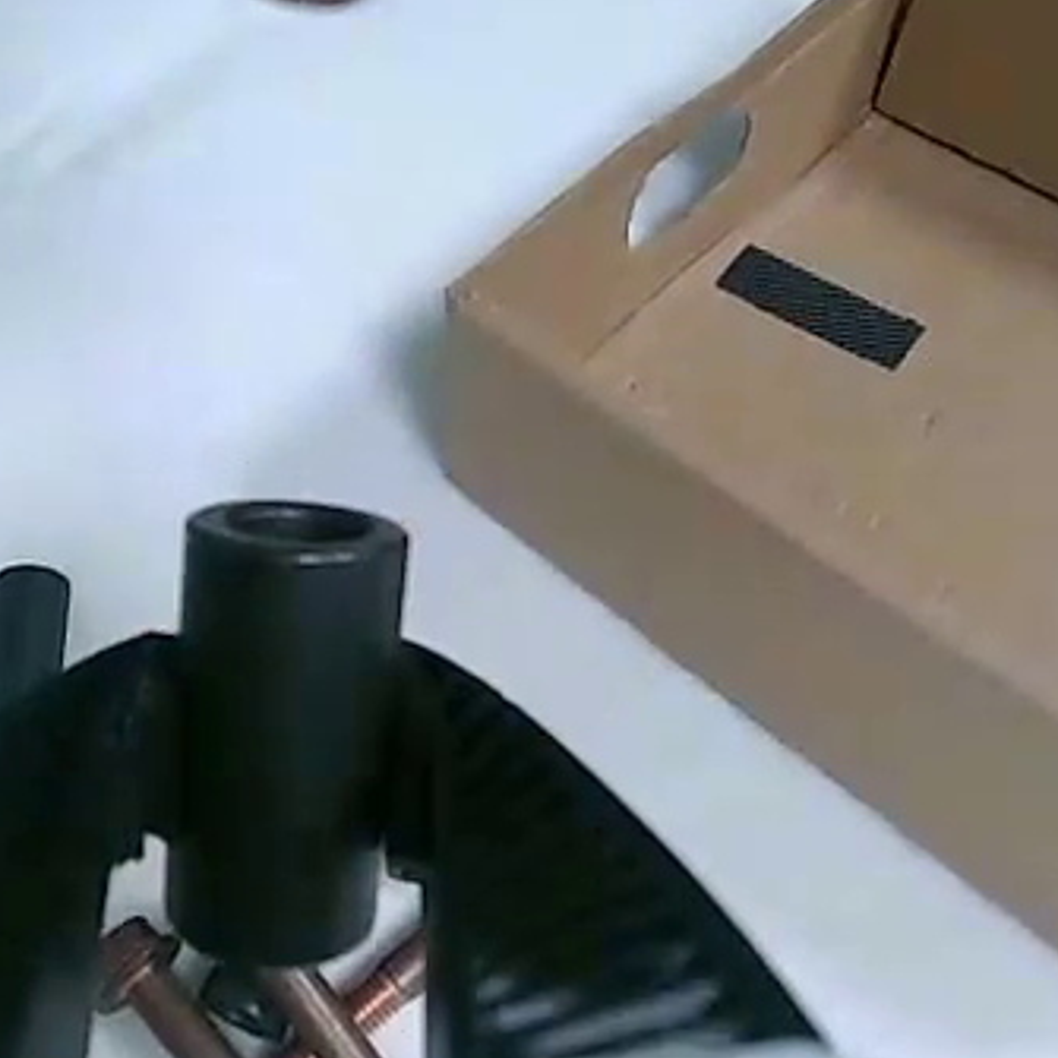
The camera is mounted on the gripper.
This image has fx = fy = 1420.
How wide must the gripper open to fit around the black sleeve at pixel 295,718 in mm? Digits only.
19
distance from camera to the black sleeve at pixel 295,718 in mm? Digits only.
126
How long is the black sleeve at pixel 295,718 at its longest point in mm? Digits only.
44
